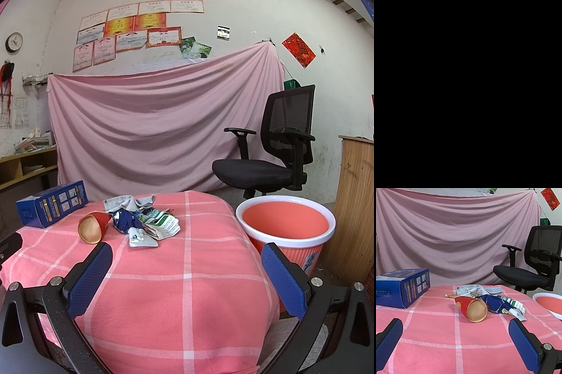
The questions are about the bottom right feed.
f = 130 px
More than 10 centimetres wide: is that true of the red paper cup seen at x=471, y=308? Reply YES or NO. NO
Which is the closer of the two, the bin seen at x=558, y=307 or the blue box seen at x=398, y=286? blue box
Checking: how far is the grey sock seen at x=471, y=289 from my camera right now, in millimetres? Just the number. 416
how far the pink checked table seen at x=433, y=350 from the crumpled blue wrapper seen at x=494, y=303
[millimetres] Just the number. 192
